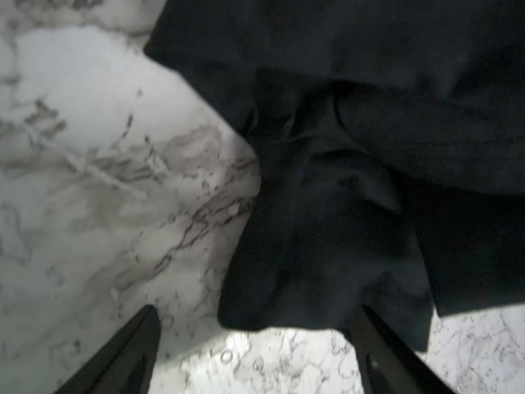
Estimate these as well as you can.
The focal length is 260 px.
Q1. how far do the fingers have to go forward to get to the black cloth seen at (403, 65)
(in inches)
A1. 1.1

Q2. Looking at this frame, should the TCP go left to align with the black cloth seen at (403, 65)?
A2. Nope

